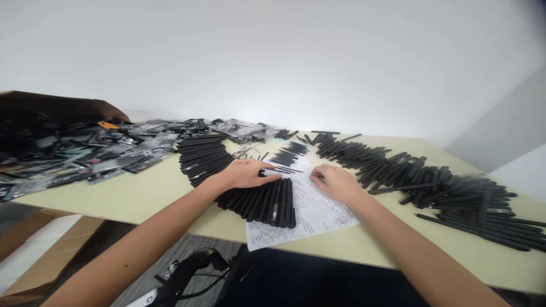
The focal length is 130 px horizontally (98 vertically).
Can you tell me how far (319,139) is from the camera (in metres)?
0.584

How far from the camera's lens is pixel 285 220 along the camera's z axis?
0.775 ft

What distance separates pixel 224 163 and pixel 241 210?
202 millimetres

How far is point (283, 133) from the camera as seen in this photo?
0.634 meters

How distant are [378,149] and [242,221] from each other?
0.525 m

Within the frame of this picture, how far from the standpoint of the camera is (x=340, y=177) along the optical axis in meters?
0.277

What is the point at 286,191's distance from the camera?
0.304 metres

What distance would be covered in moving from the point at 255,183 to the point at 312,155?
26.6 cm

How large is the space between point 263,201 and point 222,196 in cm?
9.5

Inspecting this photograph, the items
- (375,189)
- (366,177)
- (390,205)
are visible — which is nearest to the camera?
(390,205)

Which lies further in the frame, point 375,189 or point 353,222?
point 375,189

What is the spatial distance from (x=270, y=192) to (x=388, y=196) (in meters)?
0.275

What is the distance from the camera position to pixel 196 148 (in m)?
0.478

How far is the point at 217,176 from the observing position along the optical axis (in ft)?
0.908

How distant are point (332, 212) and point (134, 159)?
0.601m

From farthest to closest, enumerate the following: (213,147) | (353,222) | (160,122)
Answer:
(160,122), (213,147), (353,222)

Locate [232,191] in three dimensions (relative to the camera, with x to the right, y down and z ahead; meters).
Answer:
(-0.106, 0.121, 0.310)

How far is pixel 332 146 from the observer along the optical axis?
0.515 meters

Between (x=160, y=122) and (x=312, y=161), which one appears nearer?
(x=312, y=161)

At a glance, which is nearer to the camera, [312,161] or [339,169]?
[339,169]

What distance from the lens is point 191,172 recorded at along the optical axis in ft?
1.195

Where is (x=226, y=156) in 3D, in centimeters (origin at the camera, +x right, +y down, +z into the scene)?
(-17.1, 1.9, 44.3)

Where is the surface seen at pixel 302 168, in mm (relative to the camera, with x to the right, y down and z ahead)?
(75, 67, 407)
